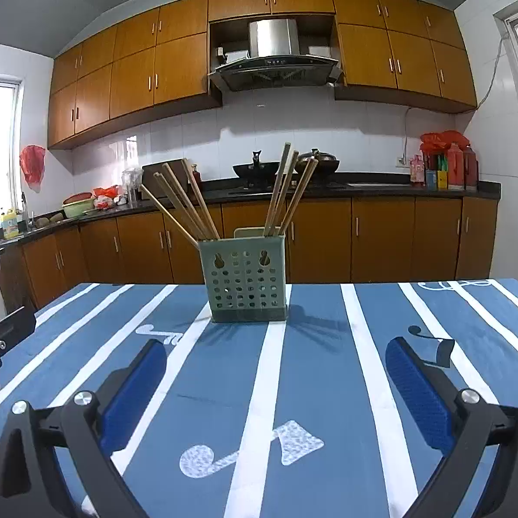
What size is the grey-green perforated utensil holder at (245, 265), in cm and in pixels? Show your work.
Physical size ~ 15.6 cm
Edge pixels: (241, 228), (244, 321)
Size in pixels = sqrt((244 - 241)**2 + (321 - 228)**2) = 93 px
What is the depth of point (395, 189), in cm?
143.8
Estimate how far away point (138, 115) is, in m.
1.59
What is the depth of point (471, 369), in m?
0.26
